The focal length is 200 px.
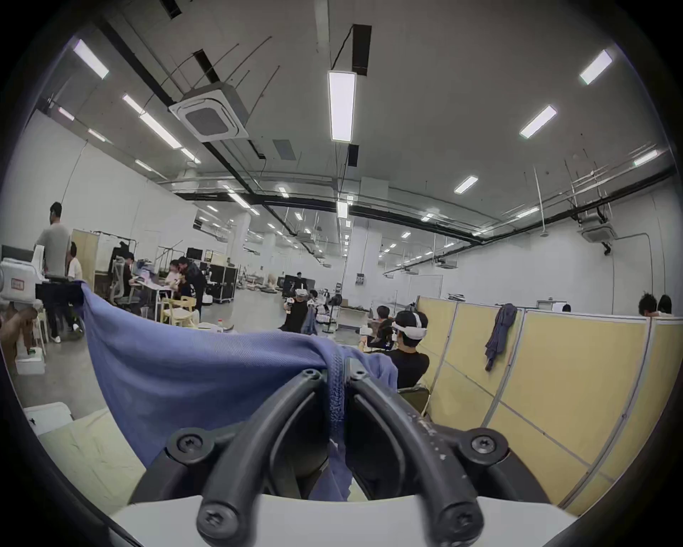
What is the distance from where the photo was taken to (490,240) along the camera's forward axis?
5546 millimetres

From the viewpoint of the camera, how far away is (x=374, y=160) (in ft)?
18.245

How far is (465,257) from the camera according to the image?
8.735m

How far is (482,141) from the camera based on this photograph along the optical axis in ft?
11.282

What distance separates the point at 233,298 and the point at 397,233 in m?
6.810

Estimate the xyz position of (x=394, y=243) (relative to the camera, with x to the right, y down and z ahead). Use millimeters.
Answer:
(2141, -1222, 7959)

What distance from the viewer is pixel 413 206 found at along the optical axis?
6.539 m

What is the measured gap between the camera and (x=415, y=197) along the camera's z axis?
7.009 meters

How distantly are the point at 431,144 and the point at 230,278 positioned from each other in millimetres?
7362

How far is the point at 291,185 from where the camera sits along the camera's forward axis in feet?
21.297

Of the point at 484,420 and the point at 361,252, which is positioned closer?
the point at 484,420

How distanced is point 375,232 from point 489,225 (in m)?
4.887

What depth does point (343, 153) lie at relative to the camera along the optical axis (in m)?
5.377

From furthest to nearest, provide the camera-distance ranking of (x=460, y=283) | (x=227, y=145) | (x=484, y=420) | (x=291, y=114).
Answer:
(x=460, y=283) > (x=227, y=145) > (x=291, y=114) > (x=484, y=420)

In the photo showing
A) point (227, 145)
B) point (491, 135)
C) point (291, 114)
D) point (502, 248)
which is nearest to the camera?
point (491, 135)

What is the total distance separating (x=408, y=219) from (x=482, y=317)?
494.2 cm

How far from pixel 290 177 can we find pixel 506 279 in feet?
30.747

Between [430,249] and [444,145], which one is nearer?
[444,145]

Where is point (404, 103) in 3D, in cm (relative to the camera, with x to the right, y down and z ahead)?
(133.1, -364.5, 315.9)

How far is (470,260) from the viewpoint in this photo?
8.381m

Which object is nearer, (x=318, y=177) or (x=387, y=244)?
(x=318, y=177)

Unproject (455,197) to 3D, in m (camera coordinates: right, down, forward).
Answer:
(4.252, -2.863, 6.420)

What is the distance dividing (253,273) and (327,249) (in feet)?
10.831
